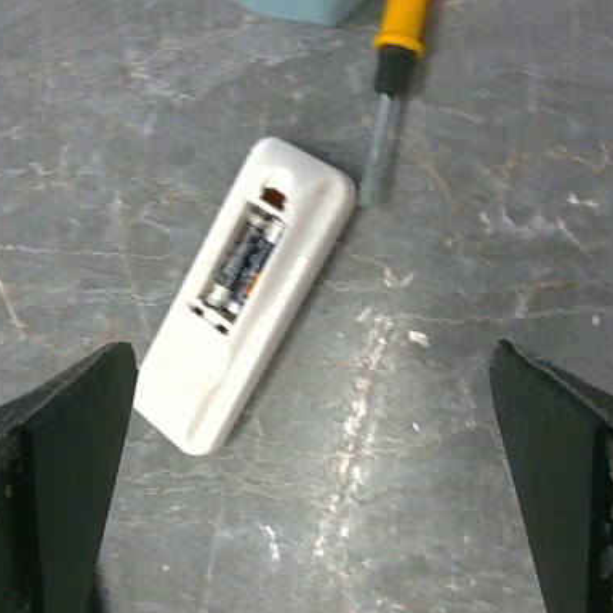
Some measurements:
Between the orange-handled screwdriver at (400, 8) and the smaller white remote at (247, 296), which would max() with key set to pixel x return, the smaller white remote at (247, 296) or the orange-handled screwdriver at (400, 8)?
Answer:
The orange-handled screwdriver.
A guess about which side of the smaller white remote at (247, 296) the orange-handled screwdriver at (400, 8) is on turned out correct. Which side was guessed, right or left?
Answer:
Right.
